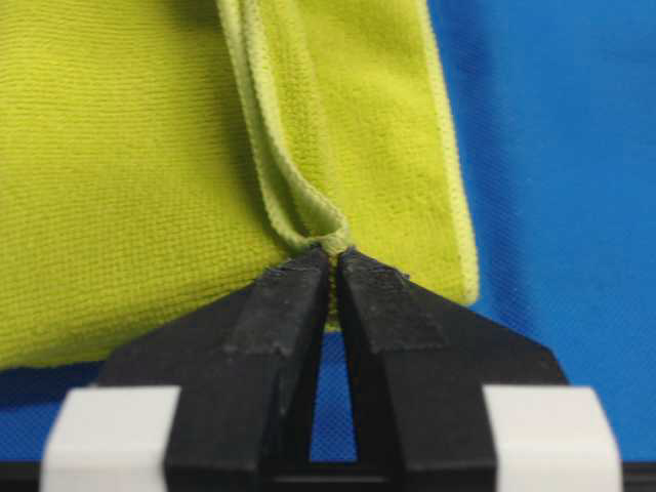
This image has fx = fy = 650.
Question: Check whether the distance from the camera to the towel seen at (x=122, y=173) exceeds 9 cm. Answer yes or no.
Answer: Yes

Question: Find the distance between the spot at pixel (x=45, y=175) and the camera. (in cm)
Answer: It's about 18.1 cm away.

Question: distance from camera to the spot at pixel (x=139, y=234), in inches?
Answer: Depth: 6.9 in.

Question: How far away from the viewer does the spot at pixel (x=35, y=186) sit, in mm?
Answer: Looks like 180 mm.

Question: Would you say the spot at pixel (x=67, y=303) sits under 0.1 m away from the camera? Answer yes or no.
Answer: No

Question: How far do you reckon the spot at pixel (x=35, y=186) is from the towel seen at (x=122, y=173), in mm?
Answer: They're about 24 mm apart.

